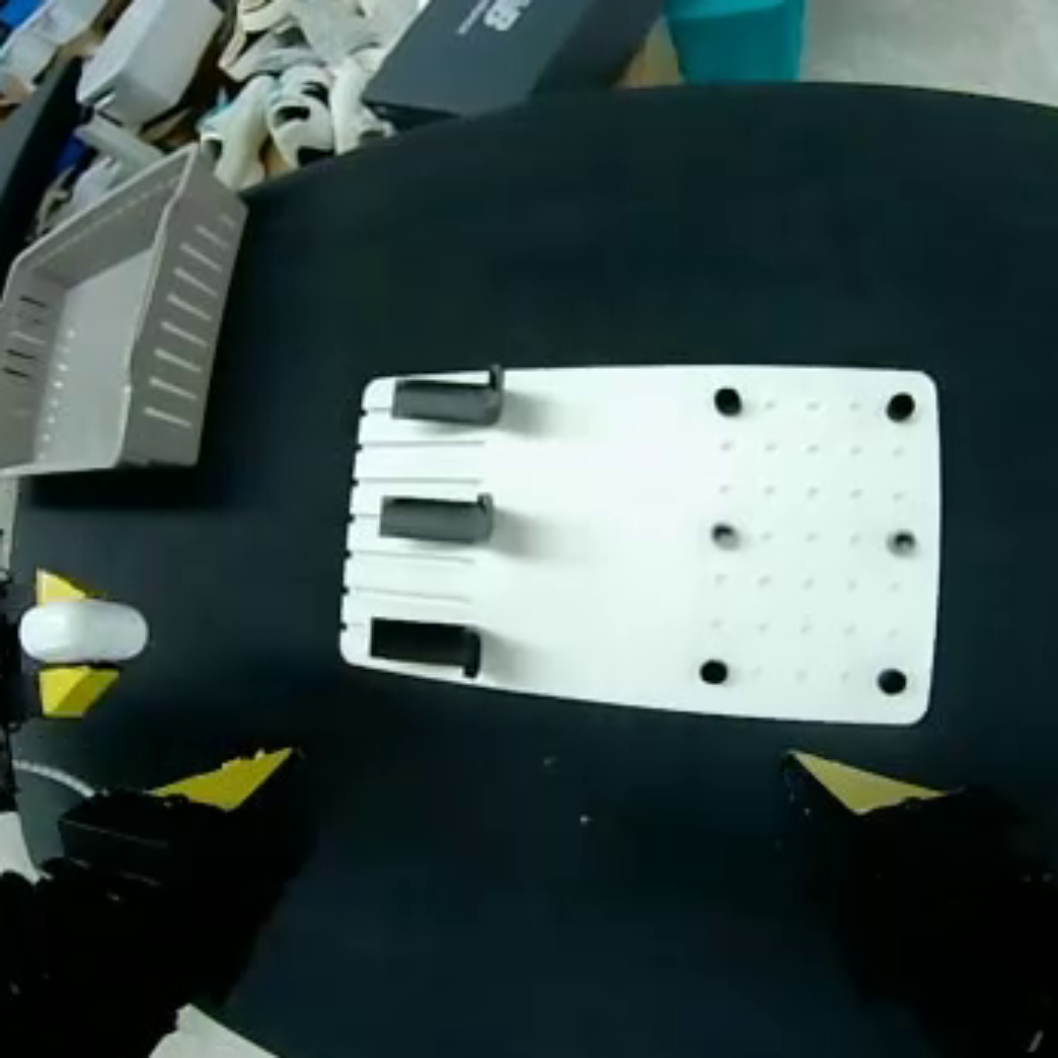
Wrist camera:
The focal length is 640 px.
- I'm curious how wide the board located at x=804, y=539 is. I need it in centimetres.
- 15.9 centimetres
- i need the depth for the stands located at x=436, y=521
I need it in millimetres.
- 297 millimetres
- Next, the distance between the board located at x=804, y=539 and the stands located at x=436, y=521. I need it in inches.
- 6.6 inches
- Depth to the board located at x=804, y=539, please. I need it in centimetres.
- 26.5 centimetres
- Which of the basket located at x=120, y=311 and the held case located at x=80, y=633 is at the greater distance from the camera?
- the basket
